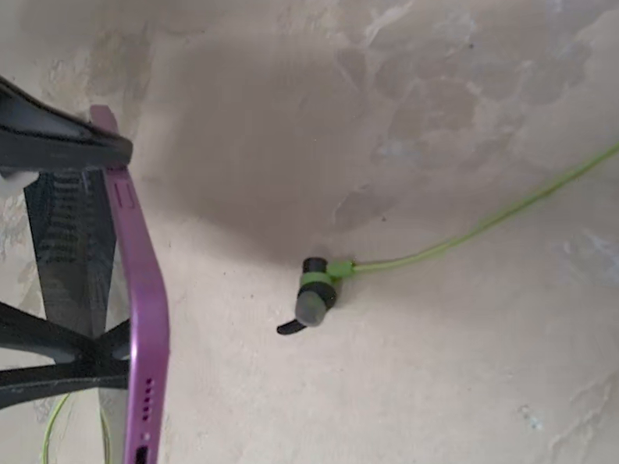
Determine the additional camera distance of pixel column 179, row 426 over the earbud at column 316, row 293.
Roughly 1.6 inches farther from the camera.
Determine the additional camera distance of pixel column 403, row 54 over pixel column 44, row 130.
Roughly 2.7 inches farther from the camera.
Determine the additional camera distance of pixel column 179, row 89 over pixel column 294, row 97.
Roughly 1.8 inches farther from the camera.
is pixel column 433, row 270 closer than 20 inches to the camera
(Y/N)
Y.
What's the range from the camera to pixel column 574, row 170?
Looks like 7.1 inches.
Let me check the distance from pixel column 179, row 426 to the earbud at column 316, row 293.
Roughly 4.0 inches.
